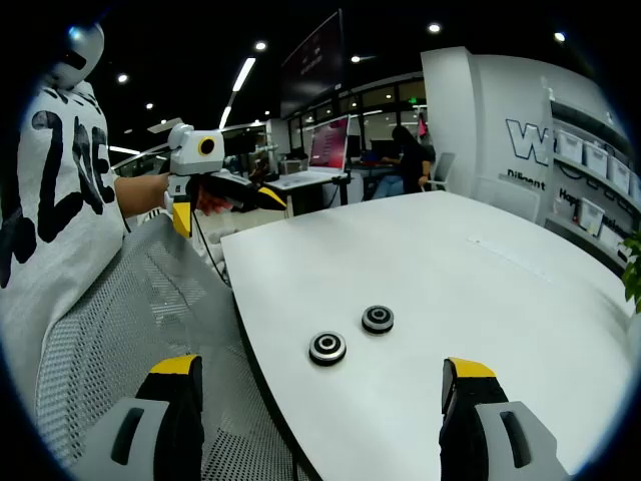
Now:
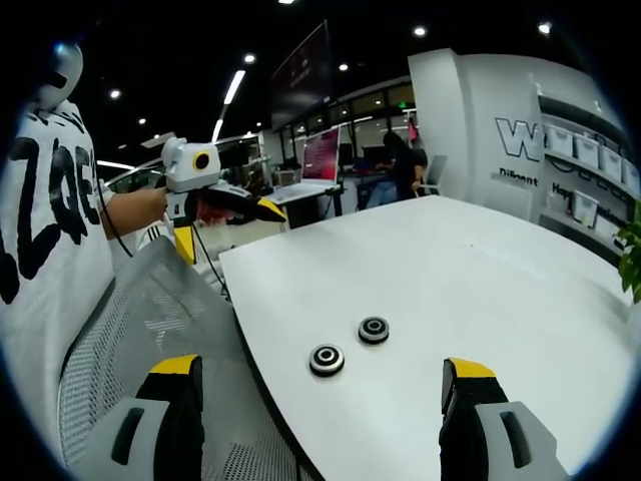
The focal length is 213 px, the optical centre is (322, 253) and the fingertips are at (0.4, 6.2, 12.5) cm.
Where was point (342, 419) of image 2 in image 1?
[342, 411]
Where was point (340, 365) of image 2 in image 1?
[342, 354]
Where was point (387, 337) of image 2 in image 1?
[391, 327]
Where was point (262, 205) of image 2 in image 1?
[264, 194]
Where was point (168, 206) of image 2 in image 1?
[170, 186]
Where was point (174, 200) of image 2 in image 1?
[176, 182]
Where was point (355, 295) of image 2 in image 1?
[358, 283]
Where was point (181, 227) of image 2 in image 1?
[182, 203]
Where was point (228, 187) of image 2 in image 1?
[231, 176]
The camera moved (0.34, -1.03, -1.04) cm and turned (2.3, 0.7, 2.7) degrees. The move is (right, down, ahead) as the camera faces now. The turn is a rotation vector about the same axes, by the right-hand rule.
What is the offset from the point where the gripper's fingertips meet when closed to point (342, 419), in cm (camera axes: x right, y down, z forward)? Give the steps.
Match in image 1: (342, 411)
Lens distortion: too large to triangulate
Estimated depth ≈ 17.6 cm
Right of the camera ≈ 2.0 cm
Down from the camera ≈ 17.7 cm
From the fingertips = (right, down, depth) - fingertips = (2.0, 17.7, 17.6) - (0.4, 6.2, 12.5) = (1.6, 11.5, 5.1) cm
Between the fingers? no
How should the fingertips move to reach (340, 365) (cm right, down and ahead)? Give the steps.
Match in image 1: (342, 354)
Lens distortion: small
Corrected for the turn = (342, 354) rotated by (-2.3, -0.7, -2.7) degrees = (345, 364)
Shift in x = 345 - 340 = 5 px, too small to triangulate
Estimated depth ≈ 23.0 cm
Right of the camera ≈ 2.1 cm
Down from the camera ≈ 13.3 cm
From the fingertips = (right, down, depth) - fingertips = (2.1, 13.3, 23.0) - (0.4, 6.2, 12.5) = (1.7, 7.1, 10.5) cm
Between the fingers? no
